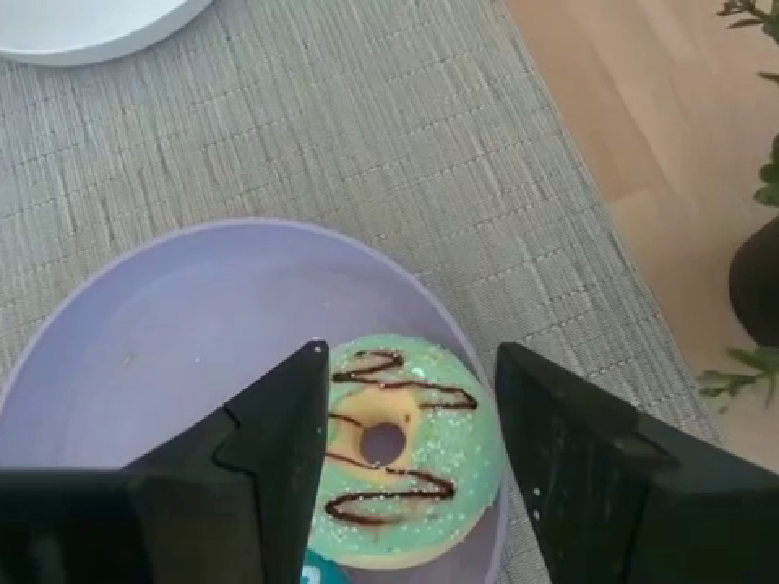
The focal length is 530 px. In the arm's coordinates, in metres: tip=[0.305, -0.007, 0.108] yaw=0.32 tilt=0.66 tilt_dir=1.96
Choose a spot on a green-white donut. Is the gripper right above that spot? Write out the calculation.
Green-white donut: pixel (390, 442)
Spot straight below the gripper: (407, 414)
Error right in the picture ≈ -0.007 m
Error up in the picture ≈ -0.009 m
Picture right, in the arm's axes = (cos(yaw), sin(yaw)) = (cos(0.32), sin(0.32)) = (0.949, 0.315)
Picture up, in the arm's axes = (-sin(yaw), cos(yaw)) = (-0.315, 0.949)
Move = error right × picture right + error up × picture up = -0.007 × (0.949, 0.315) + (-0.009) × (-0.315, 0.949) = (-0.004, -0.011) m
Target = tip + move = (0.305, -0.007) + (-0.004, -0.011) = (0.301, -0.018) m
Length of the move = √((-0.004)² + (-0.011)²) = 0.012 m
Lined up (within 0.02 m)? 0.012 < 0.02, so yes
